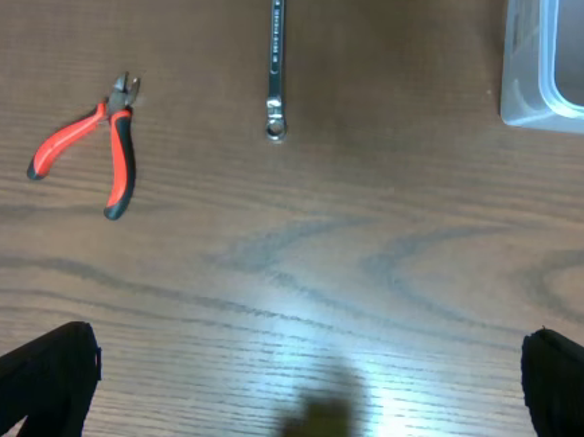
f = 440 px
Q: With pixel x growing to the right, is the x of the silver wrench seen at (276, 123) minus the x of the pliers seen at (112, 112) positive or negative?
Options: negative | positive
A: positive
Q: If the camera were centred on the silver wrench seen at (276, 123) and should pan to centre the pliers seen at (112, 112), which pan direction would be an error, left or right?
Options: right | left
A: right
